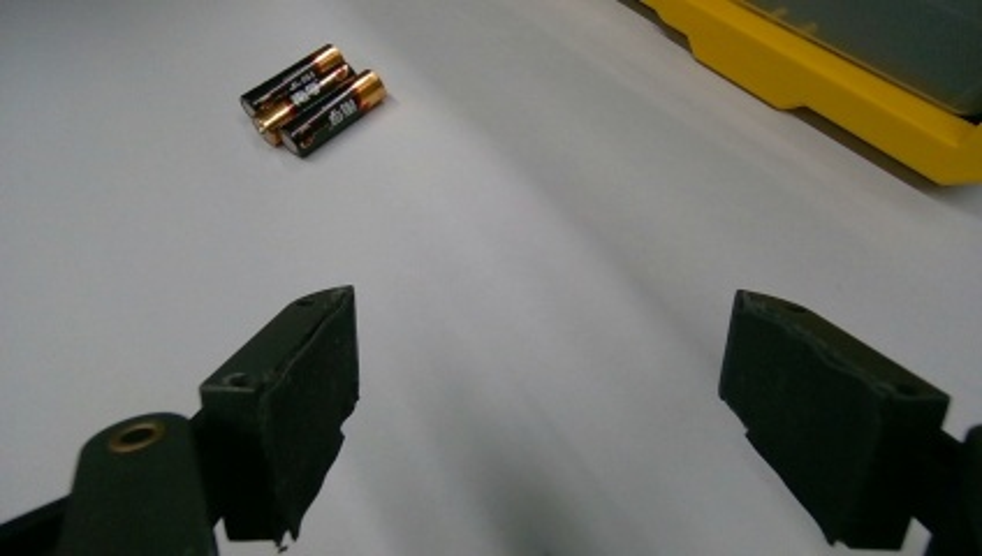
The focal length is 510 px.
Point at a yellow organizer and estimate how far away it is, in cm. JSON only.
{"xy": [795, 75], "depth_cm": 20.9}
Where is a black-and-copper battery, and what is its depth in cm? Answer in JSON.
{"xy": [341, 107], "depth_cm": 21.6}
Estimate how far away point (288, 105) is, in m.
0.212
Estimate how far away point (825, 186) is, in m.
0.196
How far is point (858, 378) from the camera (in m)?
0.069
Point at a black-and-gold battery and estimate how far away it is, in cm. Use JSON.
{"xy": [288, 107], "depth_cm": 21.2}
